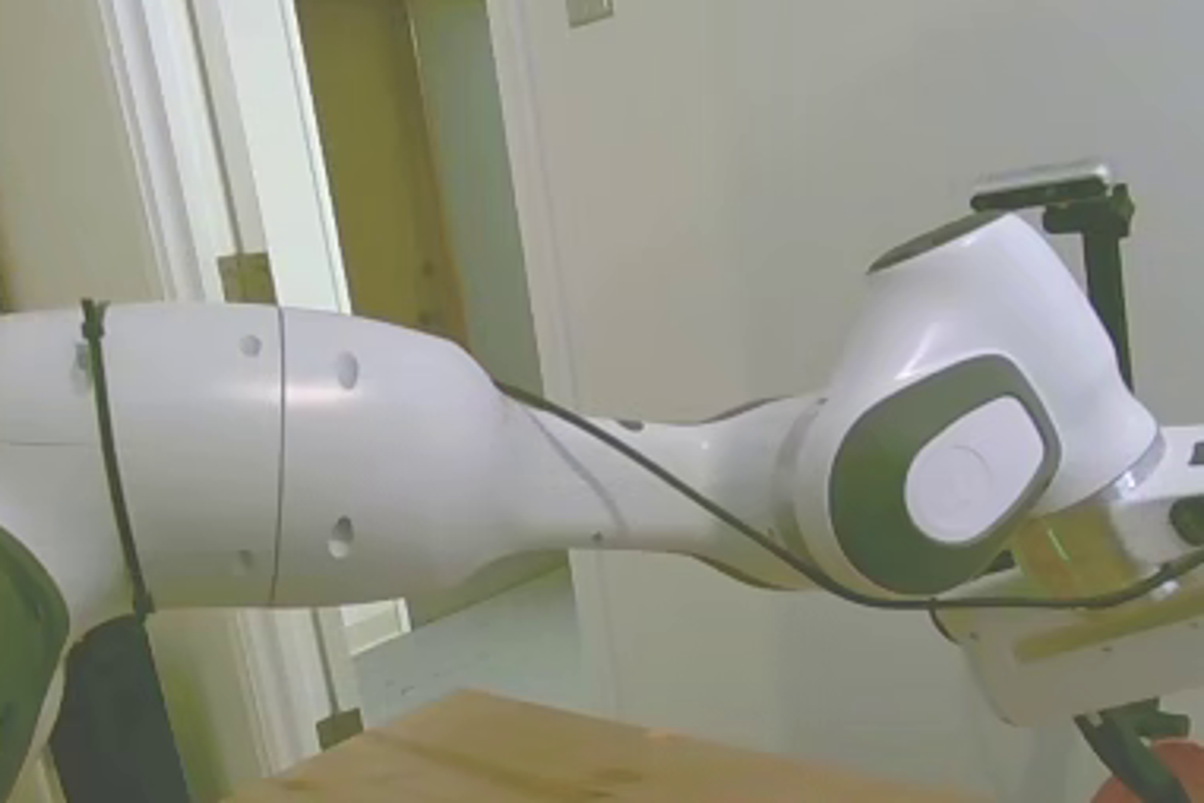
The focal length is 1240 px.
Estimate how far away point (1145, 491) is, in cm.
54.0
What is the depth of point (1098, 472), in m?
0.540
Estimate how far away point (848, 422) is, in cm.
50.0
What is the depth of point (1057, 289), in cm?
52.9
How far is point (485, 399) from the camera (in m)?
0.451
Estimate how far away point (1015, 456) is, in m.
0.504
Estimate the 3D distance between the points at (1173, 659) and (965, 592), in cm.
10.5
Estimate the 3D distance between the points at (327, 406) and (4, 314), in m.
0.108
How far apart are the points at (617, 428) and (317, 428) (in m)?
0.201
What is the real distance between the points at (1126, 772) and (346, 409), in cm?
45.7
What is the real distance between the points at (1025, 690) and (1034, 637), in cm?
3.4
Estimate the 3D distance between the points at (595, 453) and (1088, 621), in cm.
25.5
